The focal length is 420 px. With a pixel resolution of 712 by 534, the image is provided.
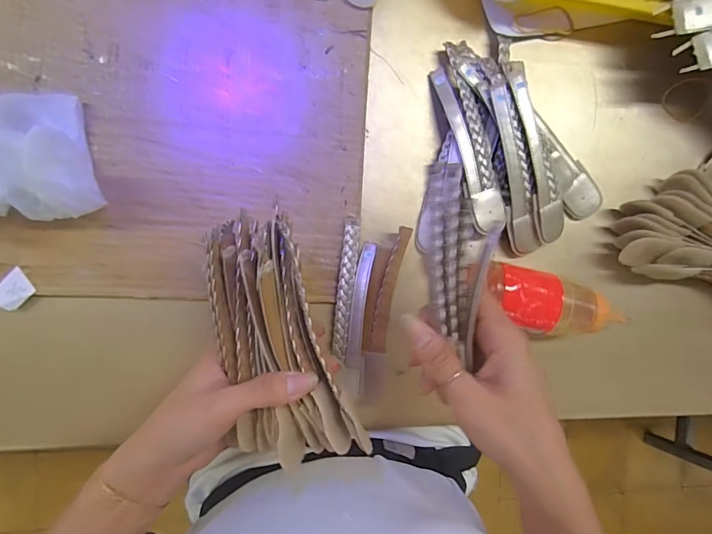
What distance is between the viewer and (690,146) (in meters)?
0.39

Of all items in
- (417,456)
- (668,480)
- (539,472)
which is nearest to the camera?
(539,472)

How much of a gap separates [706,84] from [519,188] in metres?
0.20

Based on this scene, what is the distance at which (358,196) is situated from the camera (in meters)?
0.34

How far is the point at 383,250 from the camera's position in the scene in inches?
13.49

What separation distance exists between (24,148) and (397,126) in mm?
254

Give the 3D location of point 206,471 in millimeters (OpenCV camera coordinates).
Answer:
(-137, 188, 386)

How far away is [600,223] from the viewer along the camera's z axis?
1.242 feet

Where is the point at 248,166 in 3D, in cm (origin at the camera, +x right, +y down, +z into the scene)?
(-8.5, -7.9, 33.1)

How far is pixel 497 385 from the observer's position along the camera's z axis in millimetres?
241

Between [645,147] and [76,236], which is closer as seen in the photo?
[76,236]

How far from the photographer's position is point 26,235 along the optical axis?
1.014 feet

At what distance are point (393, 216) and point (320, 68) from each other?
5.11 inches

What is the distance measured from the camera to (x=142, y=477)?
0.26 m

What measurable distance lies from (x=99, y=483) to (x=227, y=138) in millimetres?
252

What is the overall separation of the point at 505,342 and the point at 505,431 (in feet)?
0.16

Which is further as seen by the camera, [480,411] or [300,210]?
[300,210]

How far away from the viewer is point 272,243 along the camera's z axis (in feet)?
0.84

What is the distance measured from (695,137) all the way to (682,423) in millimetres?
1073

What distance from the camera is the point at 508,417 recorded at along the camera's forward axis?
0.23m

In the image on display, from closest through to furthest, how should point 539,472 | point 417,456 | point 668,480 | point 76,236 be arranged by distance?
1. point 539,472
2. point 76,236
3. point 417,456
4. point 668,480

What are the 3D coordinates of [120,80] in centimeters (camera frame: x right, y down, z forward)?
(-17.4, -13.8, 31.1)

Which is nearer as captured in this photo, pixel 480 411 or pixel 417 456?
pixel 480 411
